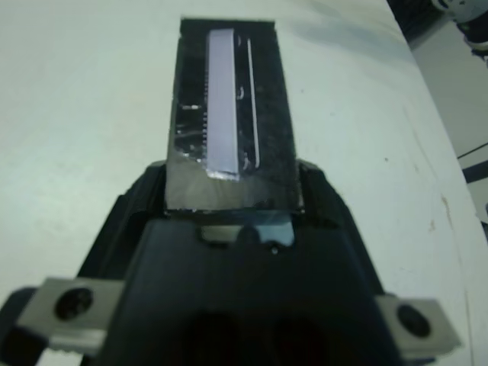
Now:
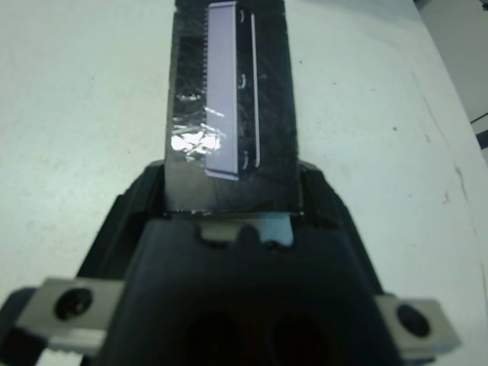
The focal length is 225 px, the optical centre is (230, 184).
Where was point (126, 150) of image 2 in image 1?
[133, 160]
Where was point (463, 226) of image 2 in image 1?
[449, 255]
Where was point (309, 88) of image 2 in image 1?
[306, 116]
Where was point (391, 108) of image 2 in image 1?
[382, 139]
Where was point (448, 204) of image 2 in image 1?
[435, 232]
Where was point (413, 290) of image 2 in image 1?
hidden
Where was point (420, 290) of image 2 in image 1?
hidden
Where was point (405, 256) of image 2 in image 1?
[392, 280]
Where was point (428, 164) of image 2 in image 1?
[415, 193]
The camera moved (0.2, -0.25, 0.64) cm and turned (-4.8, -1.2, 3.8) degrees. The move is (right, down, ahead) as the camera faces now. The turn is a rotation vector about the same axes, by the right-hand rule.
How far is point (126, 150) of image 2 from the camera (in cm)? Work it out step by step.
Same point in image 1: (133, 160)
Lens distortion: small
With the camera's turn undone = (133, 160) rotated by (4.8, 1.2, -3.8) degrees = (135, 147)
Disparity in x = 135 − 126 = 9 px, too small to triangulate
Estimated depth ≈ 12.0 cm
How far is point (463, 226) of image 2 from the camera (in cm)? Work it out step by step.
Same point in image 1: (449, 255)
Lens distortion: too large to triangulate
Estimated depth ≈ 15.9 cm
